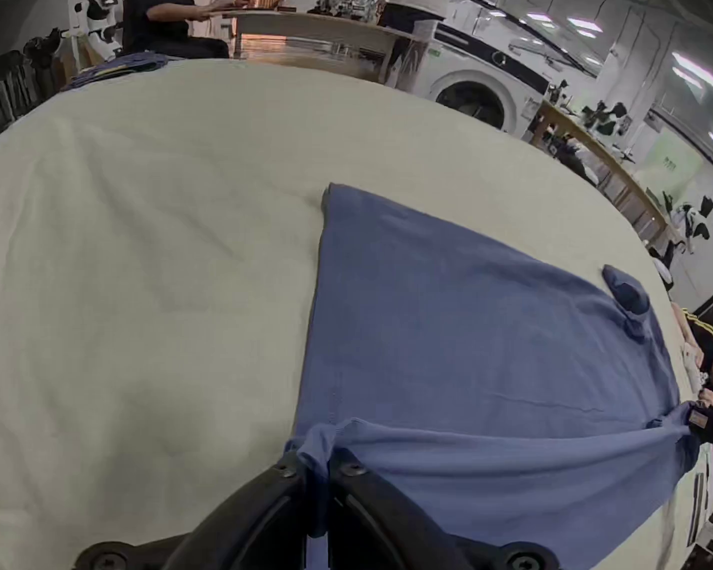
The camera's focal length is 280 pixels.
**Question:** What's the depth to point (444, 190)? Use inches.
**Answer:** 12 inches.

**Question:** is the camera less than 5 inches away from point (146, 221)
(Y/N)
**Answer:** N.

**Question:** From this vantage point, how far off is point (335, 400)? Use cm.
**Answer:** 14 centimetres.

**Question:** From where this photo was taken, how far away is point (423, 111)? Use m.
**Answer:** 0.55 metres.

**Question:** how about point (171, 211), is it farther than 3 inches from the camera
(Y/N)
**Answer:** Y.

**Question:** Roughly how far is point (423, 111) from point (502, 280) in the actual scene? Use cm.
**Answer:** 48 centimetres.

